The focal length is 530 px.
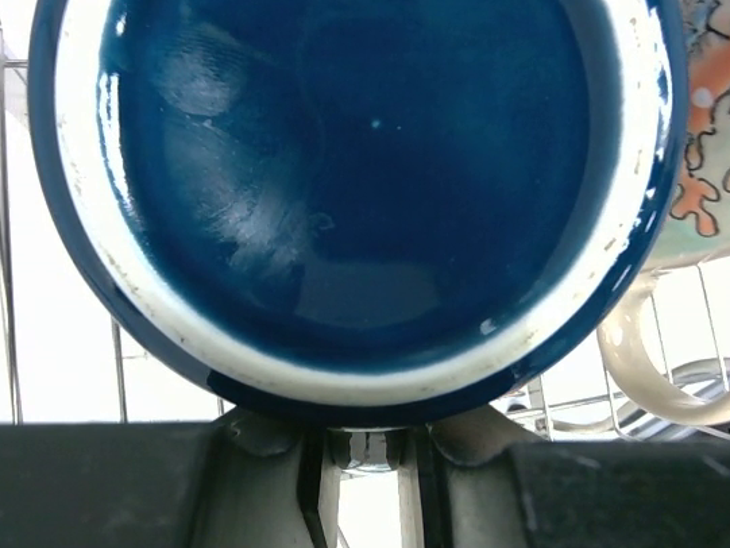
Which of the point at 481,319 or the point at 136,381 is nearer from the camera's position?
the point at 481,319

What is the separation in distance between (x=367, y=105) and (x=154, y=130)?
0.03 meters

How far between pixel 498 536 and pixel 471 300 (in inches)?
1.51

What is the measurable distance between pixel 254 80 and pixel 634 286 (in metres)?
0.15

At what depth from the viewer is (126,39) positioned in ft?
0.22

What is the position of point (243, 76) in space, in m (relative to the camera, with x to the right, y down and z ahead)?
(-0.017, -0.027, 0.072)

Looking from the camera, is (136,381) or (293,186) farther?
(136,381)

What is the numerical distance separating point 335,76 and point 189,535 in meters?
0.06

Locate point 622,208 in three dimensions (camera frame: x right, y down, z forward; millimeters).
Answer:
(33, -8, 68)

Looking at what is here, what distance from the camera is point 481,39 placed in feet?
0.23

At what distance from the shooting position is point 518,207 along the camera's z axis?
71 millimetres

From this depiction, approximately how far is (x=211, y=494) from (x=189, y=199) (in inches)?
1.84

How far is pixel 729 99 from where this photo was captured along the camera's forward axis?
0.10 m

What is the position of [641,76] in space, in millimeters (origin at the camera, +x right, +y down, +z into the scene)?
(35, -25, 65)

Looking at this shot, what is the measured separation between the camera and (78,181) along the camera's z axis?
6.8 centimetres

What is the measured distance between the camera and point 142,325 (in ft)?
0.23

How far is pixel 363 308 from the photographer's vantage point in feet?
0.24

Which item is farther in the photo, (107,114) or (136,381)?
(136,381)

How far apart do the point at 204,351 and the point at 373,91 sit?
42 mm

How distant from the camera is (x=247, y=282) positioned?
73 mm

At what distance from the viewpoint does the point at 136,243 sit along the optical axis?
0.230 ft
